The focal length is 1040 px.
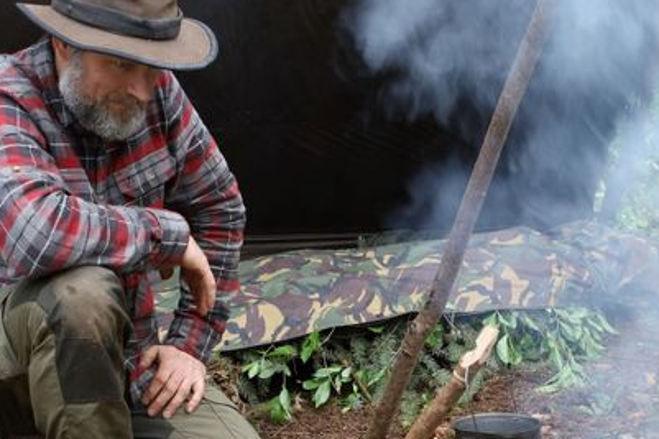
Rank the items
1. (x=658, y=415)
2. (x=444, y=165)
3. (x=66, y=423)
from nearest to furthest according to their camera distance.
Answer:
(x=66, y=423)
(x=658, y=415)
(x=444, y=165)

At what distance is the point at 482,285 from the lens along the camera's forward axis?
15.7ft

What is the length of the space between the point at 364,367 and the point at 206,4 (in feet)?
5.66

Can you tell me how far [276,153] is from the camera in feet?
16.7

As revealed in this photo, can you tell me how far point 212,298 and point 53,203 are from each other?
2.19 feet

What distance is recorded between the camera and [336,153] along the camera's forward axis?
514cm

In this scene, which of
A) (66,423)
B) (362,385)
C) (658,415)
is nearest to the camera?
(66,423)

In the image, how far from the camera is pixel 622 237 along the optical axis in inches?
202

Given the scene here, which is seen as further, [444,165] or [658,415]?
[444,165]

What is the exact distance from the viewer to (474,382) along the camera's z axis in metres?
4.45

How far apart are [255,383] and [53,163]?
194 centimetres

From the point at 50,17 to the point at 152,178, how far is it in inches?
22.6

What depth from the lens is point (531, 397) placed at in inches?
170

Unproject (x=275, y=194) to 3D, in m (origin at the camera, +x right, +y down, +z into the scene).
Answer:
(-0.27, -0.13, 5.25)

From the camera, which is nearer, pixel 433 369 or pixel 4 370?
pixel 4 370

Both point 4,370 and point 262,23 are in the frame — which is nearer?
point 4,370

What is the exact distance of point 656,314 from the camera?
16.0 feet

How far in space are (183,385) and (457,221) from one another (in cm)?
106

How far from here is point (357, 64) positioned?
15.6 feet

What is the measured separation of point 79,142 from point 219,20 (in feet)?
5.42

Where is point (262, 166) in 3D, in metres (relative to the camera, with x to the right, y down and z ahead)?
(-0.33, -0.26, 5.11)

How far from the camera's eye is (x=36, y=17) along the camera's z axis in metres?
2.74

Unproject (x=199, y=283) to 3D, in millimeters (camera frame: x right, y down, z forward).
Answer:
(-386, 190, 3089)
